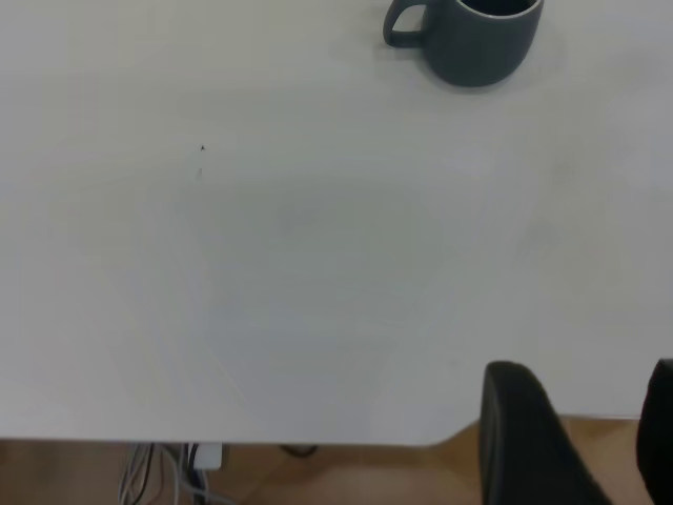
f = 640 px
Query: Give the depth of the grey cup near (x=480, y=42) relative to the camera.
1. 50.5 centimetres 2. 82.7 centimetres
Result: 1
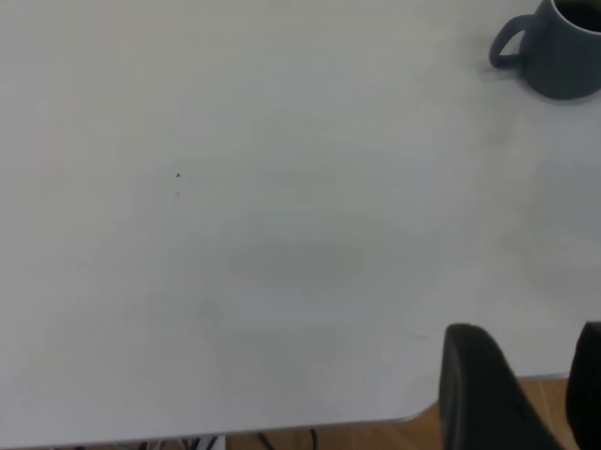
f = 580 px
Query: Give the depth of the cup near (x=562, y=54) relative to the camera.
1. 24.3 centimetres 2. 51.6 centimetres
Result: 2
